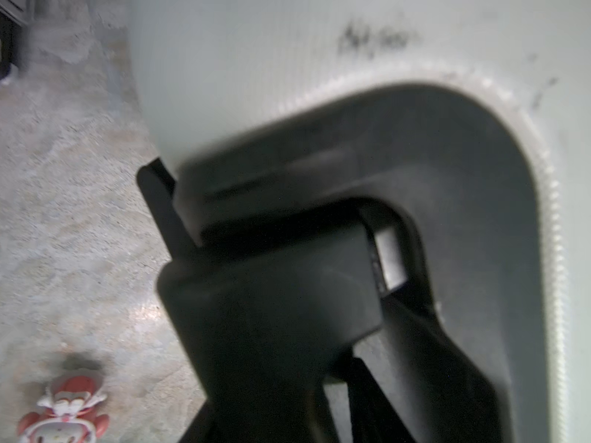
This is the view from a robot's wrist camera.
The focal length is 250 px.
Depth estimate for the spot at (107, 278), please. Measure in millimetres.

213 millimeters.

The spot at (164, 344): more than 600 millimeters from the lens or not? Write 1 for yes and 0 for no.

0

I want to know how far the spot at (164, 344) is from the spot at (53, 16). Measure in millimetres.

260 millimeters.

Which is more close to camera, the spot at (94, 399) or the spot at (53, 16)?

The spot at (53, 16).

Camera distance of the spot at (29, 267), in millimetres?

198 millimeters.

